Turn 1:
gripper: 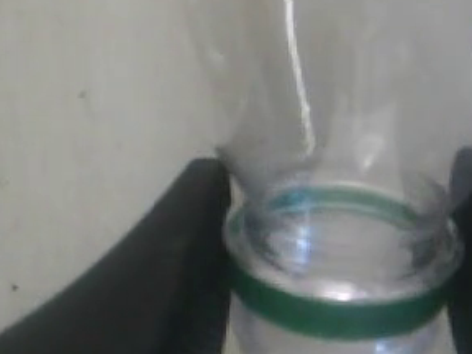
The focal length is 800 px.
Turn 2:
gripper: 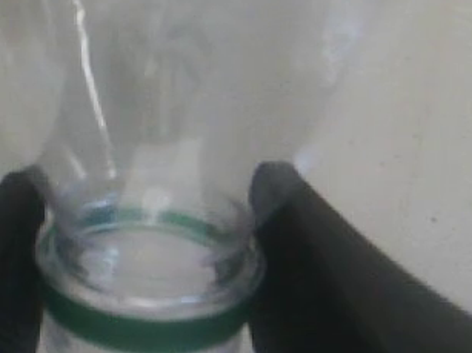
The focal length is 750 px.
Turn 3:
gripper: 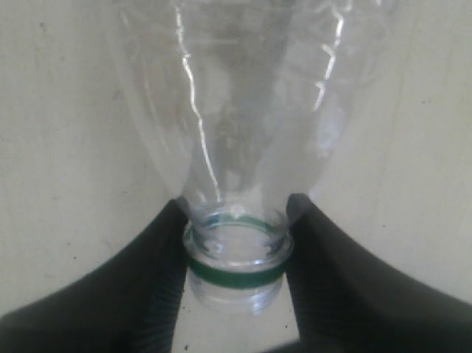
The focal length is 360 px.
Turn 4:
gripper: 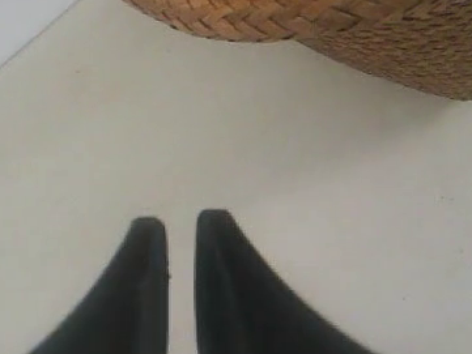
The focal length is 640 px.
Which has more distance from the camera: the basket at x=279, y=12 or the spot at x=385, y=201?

spot at x=385, y=201

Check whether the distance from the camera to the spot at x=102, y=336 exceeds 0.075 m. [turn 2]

yes

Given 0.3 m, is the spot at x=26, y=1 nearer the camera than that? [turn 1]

yes

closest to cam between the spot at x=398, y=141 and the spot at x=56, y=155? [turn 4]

spot at x=398, y=141

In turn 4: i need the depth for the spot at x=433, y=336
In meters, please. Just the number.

0.416

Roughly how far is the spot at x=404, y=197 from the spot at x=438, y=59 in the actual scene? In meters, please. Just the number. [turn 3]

0.050

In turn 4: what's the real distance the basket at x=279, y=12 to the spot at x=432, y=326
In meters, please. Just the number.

0.298

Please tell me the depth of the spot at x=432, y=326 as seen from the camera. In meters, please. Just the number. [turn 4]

0.417

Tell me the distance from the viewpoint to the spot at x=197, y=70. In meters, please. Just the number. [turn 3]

0.121

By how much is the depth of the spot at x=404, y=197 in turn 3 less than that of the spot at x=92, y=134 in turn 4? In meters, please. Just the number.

0.405

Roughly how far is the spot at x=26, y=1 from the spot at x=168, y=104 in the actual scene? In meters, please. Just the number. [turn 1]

0.029

